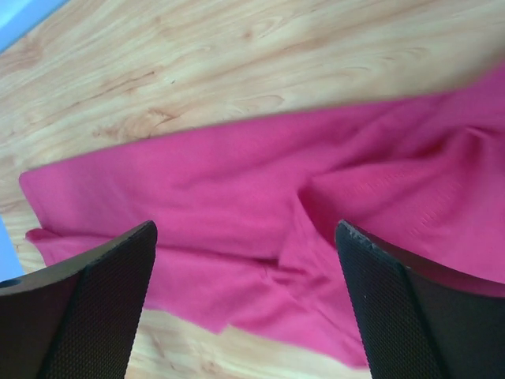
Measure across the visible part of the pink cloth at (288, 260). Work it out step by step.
Physical size ≈ 20.1 cm
Edge pixels: (259, 119), (306, 347)
Apparent size = √((306 - 259)² + (347 - 119)²) = 233 px
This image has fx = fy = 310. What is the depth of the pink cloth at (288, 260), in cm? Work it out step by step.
Distance from the camera = focal length · physical size / apparent size = 310 · 20.1 / 233 = 26.7 cm
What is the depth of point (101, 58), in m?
0.306
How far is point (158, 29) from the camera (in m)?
0.262
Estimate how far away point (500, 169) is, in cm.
16.5
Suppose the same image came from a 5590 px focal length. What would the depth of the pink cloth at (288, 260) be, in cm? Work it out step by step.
Distance from the camera = focal length · physical size / apparent size = 5590 · 20.1 / 233 = 482.2 cm
